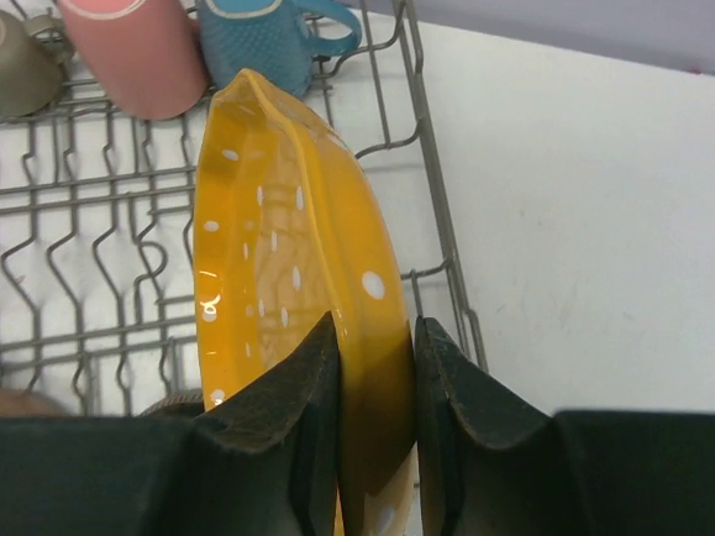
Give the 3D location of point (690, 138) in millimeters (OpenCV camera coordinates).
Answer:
(304, -118, 465)

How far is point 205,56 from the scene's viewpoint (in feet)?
1.27

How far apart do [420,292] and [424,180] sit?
0.306 ft

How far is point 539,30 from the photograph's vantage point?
46.4cm

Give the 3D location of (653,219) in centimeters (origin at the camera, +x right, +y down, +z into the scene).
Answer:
(25.7, -4.2, 44.6)

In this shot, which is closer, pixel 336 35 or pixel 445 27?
pixel 336 35

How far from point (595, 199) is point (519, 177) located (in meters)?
0.07

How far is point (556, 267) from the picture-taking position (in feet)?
1.41

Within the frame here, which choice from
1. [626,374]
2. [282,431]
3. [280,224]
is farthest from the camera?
[626,374]

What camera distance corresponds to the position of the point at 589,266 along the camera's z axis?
43.3 centimetres

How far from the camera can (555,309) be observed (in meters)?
0.42

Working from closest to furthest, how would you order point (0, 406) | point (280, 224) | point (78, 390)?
1. point (280, 224)
2. point (0, 406)
3. point (78, 390)

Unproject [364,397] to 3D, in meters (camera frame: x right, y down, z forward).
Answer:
(0.002, 0.029, 0.122)

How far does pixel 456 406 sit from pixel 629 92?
1.606ft

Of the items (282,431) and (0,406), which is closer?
(282,431)

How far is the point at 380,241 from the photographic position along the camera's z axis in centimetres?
13.8

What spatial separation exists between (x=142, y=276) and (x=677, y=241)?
1.432 ft

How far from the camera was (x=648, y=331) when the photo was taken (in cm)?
42.4

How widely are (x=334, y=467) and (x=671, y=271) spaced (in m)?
0.42

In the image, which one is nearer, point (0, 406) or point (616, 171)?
point (0, 406)

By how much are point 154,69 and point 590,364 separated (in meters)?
0.39

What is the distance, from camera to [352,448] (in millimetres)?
120

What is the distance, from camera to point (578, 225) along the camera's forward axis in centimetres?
44.0
